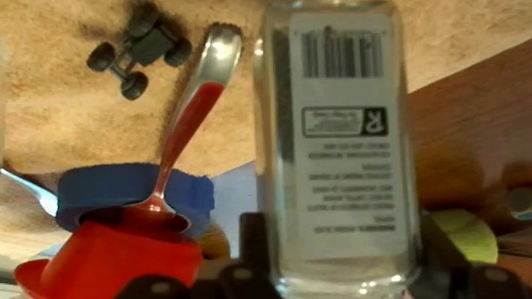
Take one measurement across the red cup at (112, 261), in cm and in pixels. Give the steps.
Real span ≈ 10.3 cm
Edge pixels: (26, 291), (184, 237)
Span in the image = √((184 − 26)² + (291 − 237)²) = 167 px
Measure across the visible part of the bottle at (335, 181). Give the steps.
Real span ≈ 4.2 cm
Edge pixels: (258, 189), (414, 174)
Span in the image = √((414 − 258)² + (189 − 174)²) = 157 px
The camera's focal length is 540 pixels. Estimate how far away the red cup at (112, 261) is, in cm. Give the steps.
Depth = focal length × real span ÷ span in the image = 540 × 10.3 ÷ 167 = 33.3 cm
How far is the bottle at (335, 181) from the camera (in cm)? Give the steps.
Depth = focal length × real span ÷ span in the image = 540 × 4.2 ÷ 157 = 14.4 cm
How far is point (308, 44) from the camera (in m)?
0.147
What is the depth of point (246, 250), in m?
0.137
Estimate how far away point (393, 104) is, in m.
0.146
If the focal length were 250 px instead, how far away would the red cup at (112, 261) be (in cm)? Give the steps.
Depth = focal length × real span ÷ span in the image = 250 × 10.3 ÷ 167 = 15.4 cm
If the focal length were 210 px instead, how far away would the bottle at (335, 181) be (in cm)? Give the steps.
Depth = focal length × real span ÷ span in the image = 210 × 4.2 ÷ 157 = 5.6 cm
